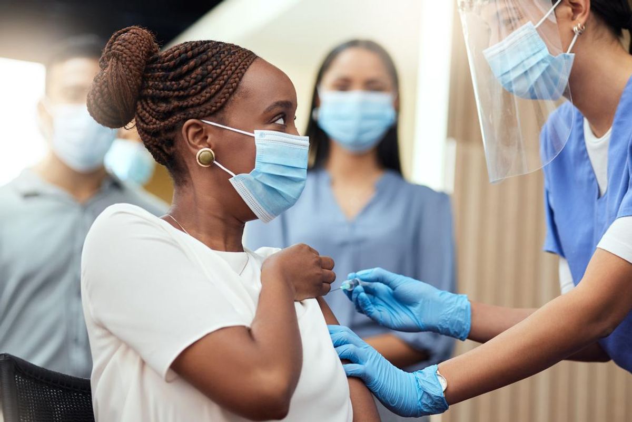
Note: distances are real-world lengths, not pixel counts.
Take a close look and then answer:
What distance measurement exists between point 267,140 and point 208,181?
0.13 metres

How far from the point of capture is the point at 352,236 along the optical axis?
228 centimetres

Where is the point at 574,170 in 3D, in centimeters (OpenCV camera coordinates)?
(65, -10, 177)

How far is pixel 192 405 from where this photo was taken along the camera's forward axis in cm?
104

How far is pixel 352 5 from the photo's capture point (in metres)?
4.17

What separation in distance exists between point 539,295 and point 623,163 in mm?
2006

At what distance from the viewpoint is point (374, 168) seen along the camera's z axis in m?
2.52

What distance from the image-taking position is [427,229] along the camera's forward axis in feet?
7.58

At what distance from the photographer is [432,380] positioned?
1.35 meters

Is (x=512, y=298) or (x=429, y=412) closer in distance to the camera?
(x=429, y=412)

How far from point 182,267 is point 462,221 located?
2.49 meters

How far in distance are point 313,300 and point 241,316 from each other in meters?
0.20

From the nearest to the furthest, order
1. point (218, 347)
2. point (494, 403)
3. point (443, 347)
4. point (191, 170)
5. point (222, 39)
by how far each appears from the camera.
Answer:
point (218, 347), point (191, 170), point (443, 347), point (494, 403), point (222, 39)

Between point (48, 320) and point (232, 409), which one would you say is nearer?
point (232, 409)

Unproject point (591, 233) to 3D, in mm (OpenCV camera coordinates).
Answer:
(669, 56, 1709)

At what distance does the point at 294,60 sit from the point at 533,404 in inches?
102

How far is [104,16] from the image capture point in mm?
4691

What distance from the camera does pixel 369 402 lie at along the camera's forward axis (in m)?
1.25

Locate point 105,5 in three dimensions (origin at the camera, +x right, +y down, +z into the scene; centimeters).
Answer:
(-137, -133, 457)

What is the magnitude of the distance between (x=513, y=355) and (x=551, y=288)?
2.20 meters

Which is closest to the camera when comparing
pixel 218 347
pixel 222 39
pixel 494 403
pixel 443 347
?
pixel 218 347

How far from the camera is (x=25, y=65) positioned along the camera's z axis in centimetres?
428

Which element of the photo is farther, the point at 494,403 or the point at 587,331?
the point at 494,403
